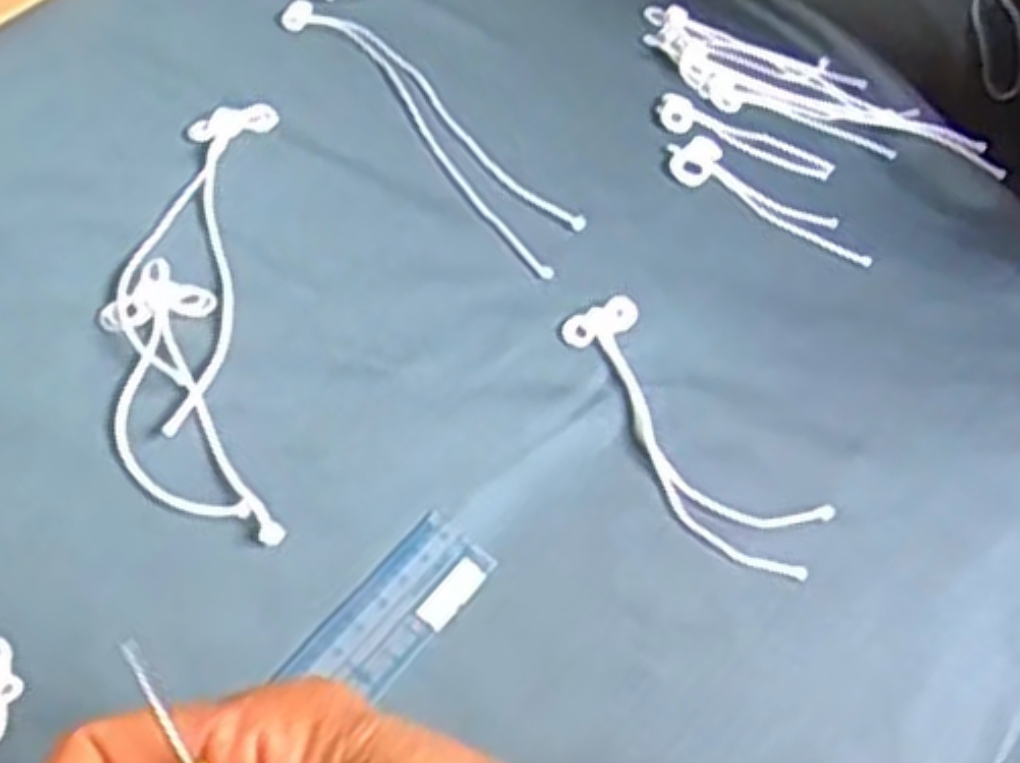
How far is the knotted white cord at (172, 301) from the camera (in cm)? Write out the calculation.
Endpoints: (252, 103), (257, 543)
True span ≈ 15.5 cm
Span in pixels = √((257 - 252)² + (543 - 103)²) = 440 px
Focal length ≈ 1340 px
Distance from the camera = focal length · true span / span in pixels = 1340 · 15.5 / 440 = 47.2 cm
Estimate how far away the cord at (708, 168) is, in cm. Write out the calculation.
Endpoints: (666, 162), (871, 257)
True span ≈ 9.1 cm
Span in pixels = √((871 - 666)² + (257 - 162)²) = 226 px
Distance from the camera = focal length · true span / span in pixels = 1340 · 9.1 / 226 = 54.0 cm
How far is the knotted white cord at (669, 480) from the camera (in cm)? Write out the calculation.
Endpoints: (561, 322), (808, 576)
True span ≈ 11.8 cm
Span in pixels = √((808 - 561)² + (576 - 322)²) = 354 px
Distance from the camera = focal length · true span / span in pixels = 1340 · 11.8 / 354 = 44.7 cm
